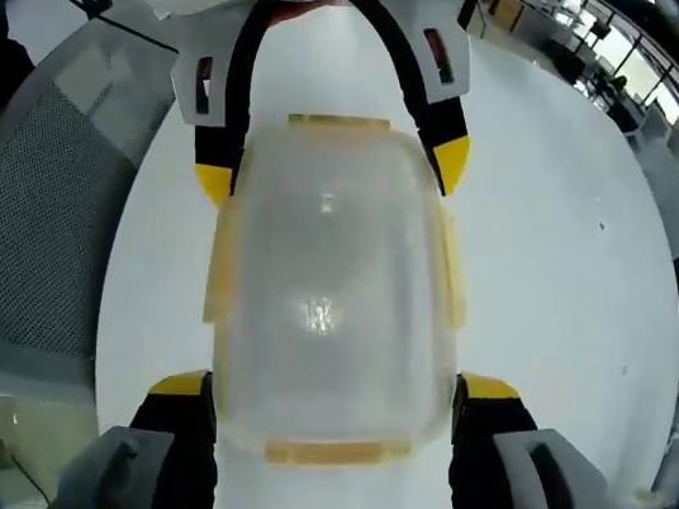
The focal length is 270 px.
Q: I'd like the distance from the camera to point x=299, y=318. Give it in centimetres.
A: 13.6 cm.
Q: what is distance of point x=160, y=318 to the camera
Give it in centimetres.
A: 16.9 cm.
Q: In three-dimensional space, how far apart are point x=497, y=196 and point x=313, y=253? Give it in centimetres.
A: That's roughly 20.6 cm.
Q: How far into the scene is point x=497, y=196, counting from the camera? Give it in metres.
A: I'd estimate 0.236 m.
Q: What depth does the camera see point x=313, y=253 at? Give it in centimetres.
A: Maybe 14.6 cm.
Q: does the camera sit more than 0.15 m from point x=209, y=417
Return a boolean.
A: false
